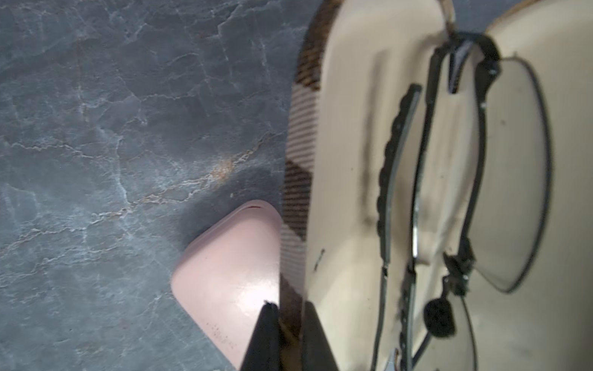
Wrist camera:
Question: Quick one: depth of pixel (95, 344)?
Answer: 17.5 cm, roughly.

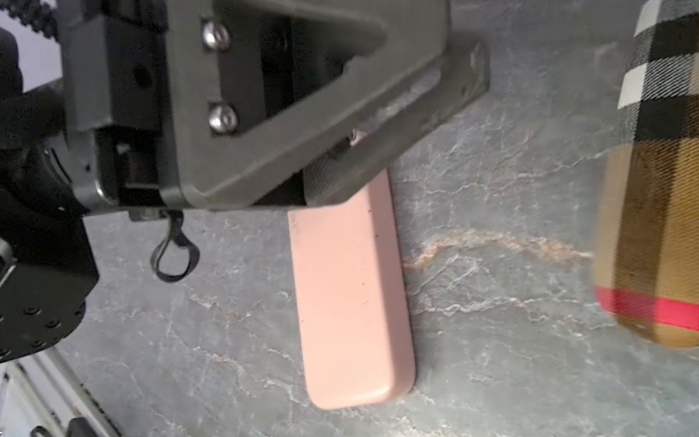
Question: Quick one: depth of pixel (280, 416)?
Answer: 34.8 cm, roughly.

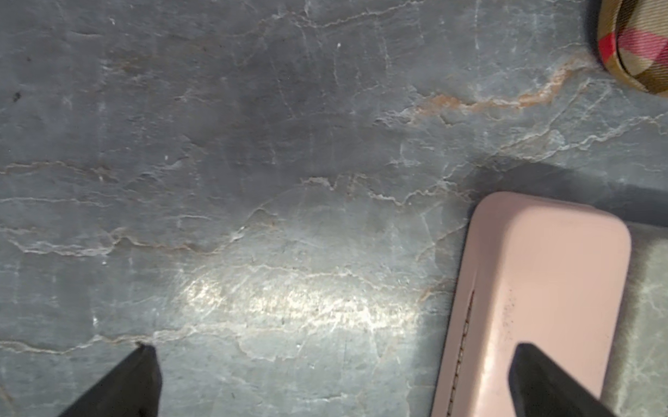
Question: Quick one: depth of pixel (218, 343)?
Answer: 17.2 cm, roughly.

